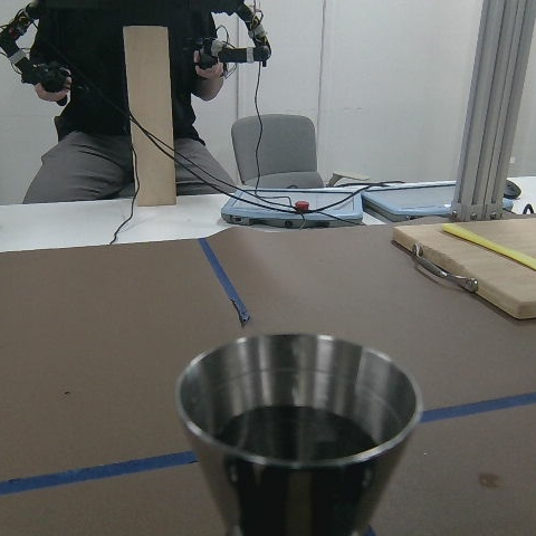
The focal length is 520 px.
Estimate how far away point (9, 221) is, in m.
1.124
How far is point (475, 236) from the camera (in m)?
0.600
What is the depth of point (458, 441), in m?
0.308
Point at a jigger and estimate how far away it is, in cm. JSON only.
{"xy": [297, 430], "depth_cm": 18.5}
